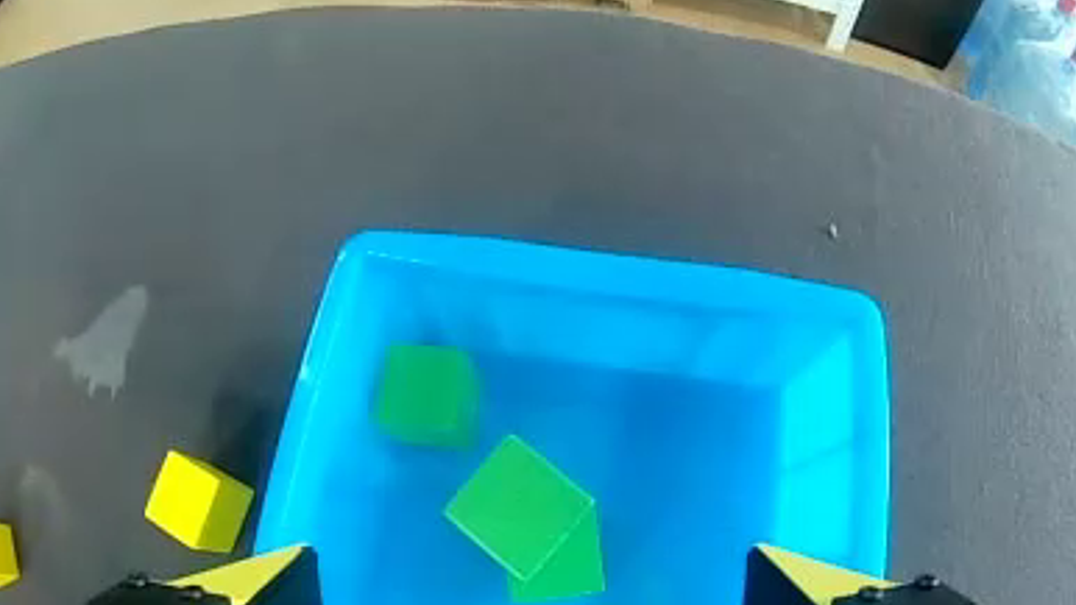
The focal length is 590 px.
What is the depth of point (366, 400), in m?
0.197
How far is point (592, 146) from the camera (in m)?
0.271
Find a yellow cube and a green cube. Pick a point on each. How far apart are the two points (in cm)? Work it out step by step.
Yellow cube: at (196, 506), depth: about 18.8 cm
Green cube: at (519, 508), depth: about 14.9 cm
Gap across the image: about 12.8 cm
Depth gap = 18.8 - 14.9 = 3.9 cm
Straight-line distance = sqrt(gap across the image^2 + depth gap^2) = sqrt(12.8^2 + 3.9^2) = 13.4 cm
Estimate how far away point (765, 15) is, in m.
1.282
